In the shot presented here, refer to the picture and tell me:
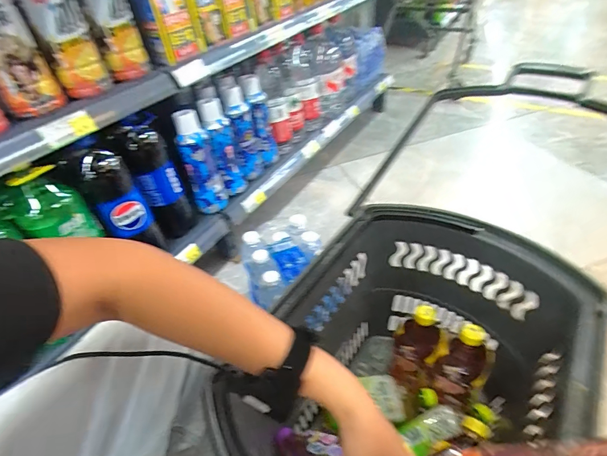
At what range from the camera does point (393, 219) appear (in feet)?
1.940

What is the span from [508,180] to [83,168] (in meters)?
1.482

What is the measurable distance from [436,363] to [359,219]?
0.944ft

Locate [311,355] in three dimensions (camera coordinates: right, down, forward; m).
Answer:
(0.007, 0.107, 0.291)

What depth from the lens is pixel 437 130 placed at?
1747 millimetres

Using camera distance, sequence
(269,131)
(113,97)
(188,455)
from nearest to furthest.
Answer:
(188,455), (113,97), (269,131)

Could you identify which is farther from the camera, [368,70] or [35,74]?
[368,70]

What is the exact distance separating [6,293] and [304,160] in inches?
43.26

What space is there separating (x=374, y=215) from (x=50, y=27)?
62.0 cm

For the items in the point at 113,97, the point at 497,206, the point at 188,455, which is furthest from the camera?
the point at 497,206

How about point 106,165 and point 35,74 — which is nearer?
point 35,74

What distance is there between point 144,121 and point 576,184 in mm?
1486

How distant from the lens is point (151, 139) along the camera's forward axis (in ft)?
2.663

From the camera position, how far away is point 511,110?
1837mm

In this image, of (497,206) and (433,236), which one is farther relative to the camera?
(497,206)

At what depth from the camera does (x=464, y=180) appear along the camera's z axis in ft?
4.824

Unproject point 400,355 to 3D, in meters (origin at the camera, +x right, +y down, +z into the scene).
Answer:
(0.175, 0.231, 0.631)

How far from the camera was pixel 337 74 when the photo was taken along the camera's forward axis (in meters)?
1.338

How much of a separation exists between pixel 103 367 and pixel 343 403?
0.261 metres

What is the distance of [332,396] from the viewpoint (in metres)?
0.281

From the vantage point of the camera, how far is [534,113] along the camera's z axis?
1.799 meters

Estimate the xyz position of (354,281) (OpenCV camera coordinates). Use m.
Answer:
(0.092, 0.098, 0.630)

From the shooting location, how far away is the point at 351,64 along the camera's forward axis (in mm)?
1500
